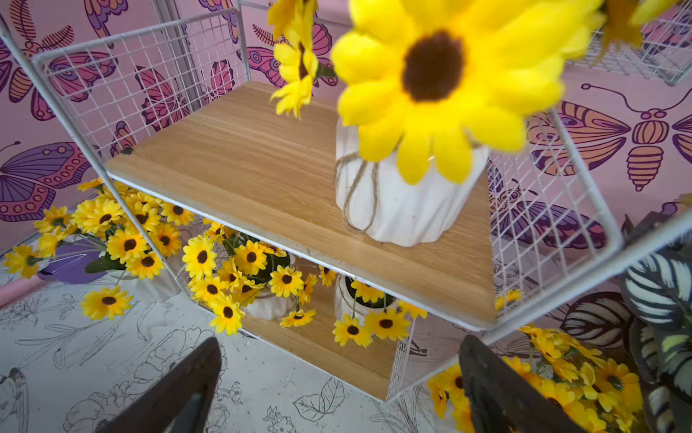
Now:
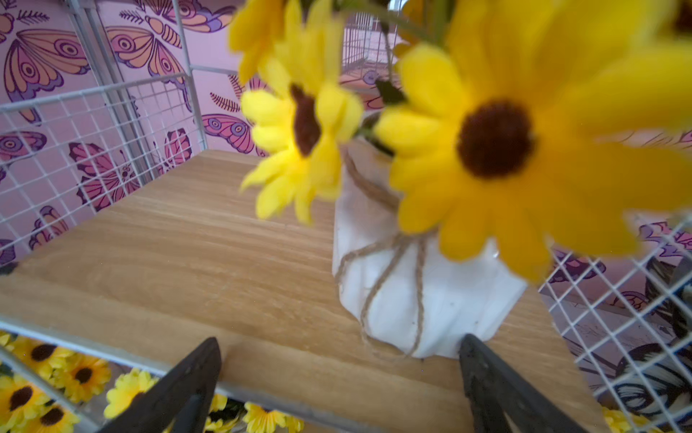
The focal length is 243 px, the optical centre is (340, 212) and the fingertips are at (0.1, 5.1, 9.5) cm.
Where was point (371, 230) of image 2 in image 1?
[353, 144]
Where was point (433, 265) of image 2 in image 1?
[385, 169]
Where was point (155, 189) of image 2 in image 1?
[212, 110]
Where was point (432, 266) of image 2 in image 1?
[384, 170]
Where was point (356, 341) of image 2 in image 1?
[342, 222]
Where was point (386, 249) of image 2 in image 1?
[358, 158]
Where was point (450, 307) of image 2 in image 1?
[395, 201]
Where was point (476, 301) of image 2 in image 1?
[412, 198]
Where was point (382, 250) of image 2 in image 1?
[357, 158]
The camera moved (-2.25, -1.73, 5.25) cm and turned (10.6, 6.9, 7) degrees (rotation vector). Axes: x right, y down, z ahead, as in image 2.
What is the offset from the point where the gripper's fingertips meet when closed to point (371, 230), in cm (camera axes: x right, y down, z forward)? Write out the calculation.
Match in image 1: (353, 144)
Lens distortion: small
Without the rotation = (353, 144) rotated by (-10.6, -6.9, -7) degrees = (318, 191)
Shift in x = 318 - 371 = -53 px
Pixels from centre = 318 - 340 = -22 px
Depth = (focal length * move right - pixels from centre * move ahead) / shift = (243 * (-2.25) - (-22) * 5.25) / (-53) = (-546.75 - (-115.5)) / (-53) = -431.25 / (-53) = 8.1 cm
Right of the camera = (x - centre x) * depth / focal length = (371 - 340) * 8.1 / 243 = 1.0 cm
Down from the camera = (y - centre y) * depth / focal length = (230 - 212) * 8.1 / 243 = 0.6 cm
Offset = (right, down, depth) - fingertips = (1.0, 0.6, 8.1) - (0.1, 5.1, 9.5) = (0.9, -4.5, -1.4) cm
Between the fingers? no
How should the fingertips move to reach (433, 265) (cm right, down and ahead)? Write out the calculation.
Match in image 1: (385, 169)
Lens distortion: small
Without the rotation = (385, 169) rotated by (-10.6, -6.9, -7) degrees = (352, 211)
Shift in x = 352 - 433 = -81 px
Pixels from centre = 352 - 340 = 12 px
Depth = (focal length * move right - pixels from centre * move ahead) / shift = (243 * (-2.25) - 12 * 5.25) / (-81) = (-546.75 - 63) / (-81) = -609.75 / (-81) = 7.5 cm
Right of the camera = (x - centre x) * depth / focal length = (433 - 340) * 7.5 / 243 = 2.9 cm
Down from the camera = (y - centre y) * depth / focal length = (265 - 212) * 7.5 / 243 = 1.6 cm
Offset = (right, down, depth) - fingertips = (2.9, 1.6, 7.5) - (0.1, 5.1, 9.5) = (2.8, -3.5, -2.0) cm
Between the fingers? no
